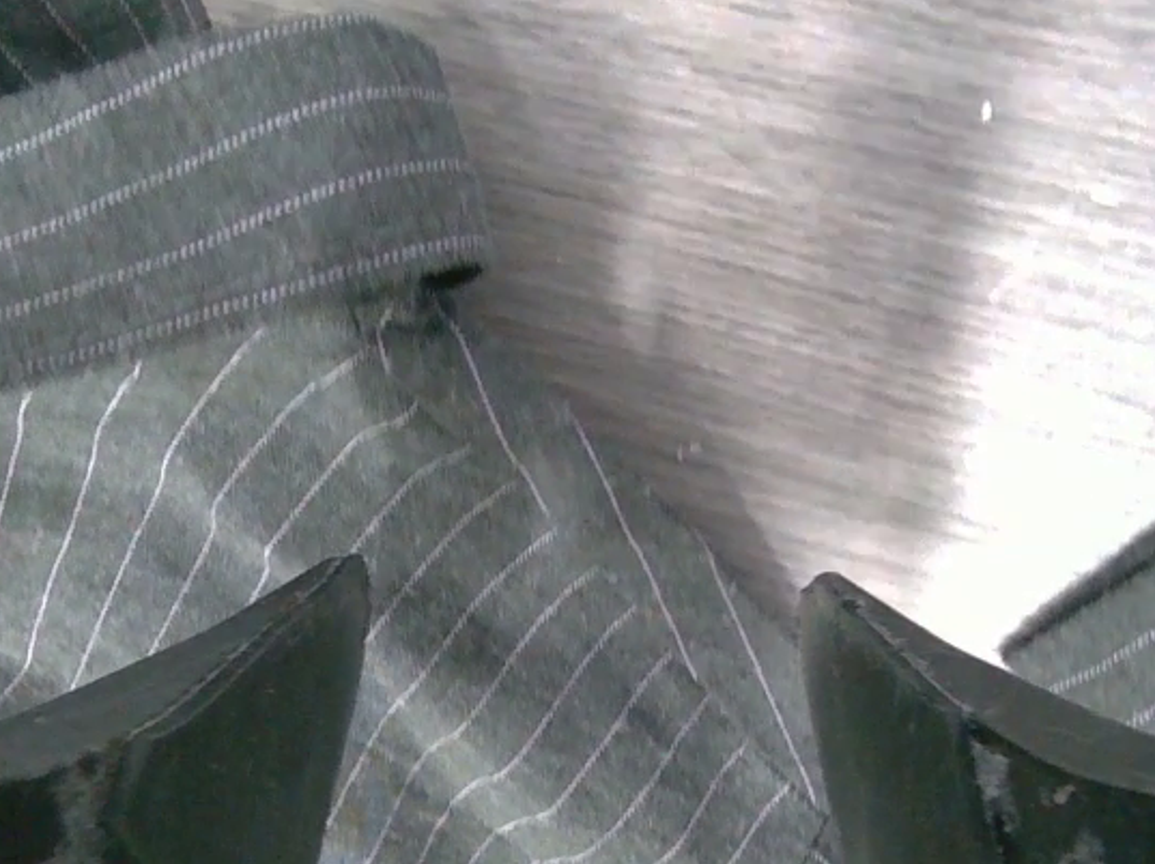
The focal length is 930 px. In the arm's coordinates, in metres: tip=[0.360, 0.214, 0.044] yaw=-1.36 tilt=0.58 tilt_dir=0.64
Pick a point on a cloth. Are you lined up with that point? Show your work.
Cloth: pixel (100, 454)
Where the gripper would land: (604, 542)
Offset right in the picture ≈ -0.086 m
Offset up in the picture ≈ 0.015 m
Picture right, in the arm's axes = (cos(yaw), sin(yaw)) = (cos(-1.36), sin(-1.36)) = (0.209, -0.978)
Picture up, in the arm's axes = (-sin(yaw), cos(yaw)) = (0.978, 0.209)
Move = offset right × picture right + offset up × picture up = -0.086 × (0.209, -0.978) + 0.015 × (0.978, 0.209) = (-0.003, 0.087) m
Goal = tip + move = (0.360, 0.214) + (-0.003, 0.087) = (0.357, 0.301) m
Distance to move = √((-0.003)² + 0.087²) = 0.087 m
Lined up (within 0.02 m)? 0.087 ≥ 0.02, so no
